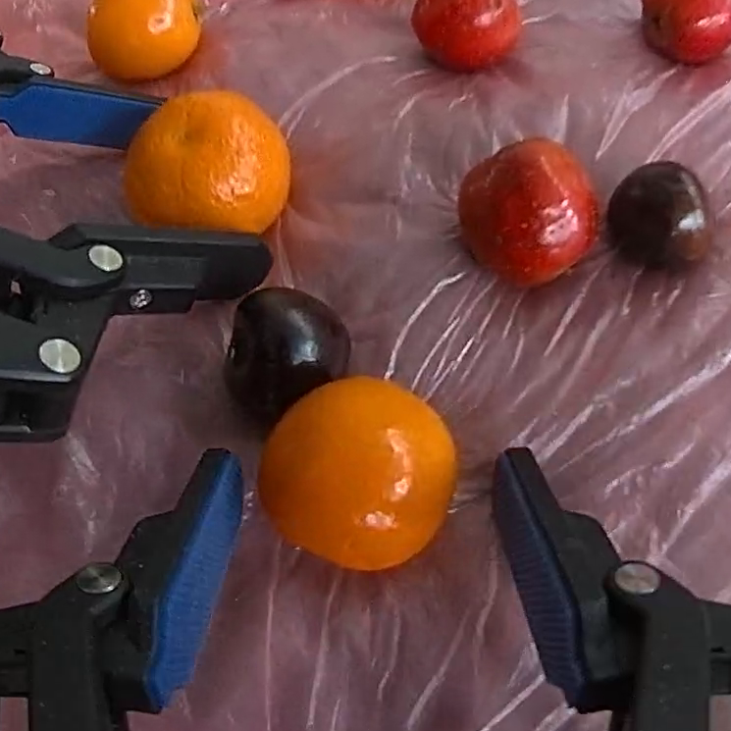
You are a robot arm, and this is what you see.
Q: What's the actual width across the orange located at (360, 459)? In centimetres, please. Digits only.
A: 3.6
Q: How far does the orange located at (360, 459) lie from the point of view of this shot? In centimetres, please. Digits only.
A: 10.4
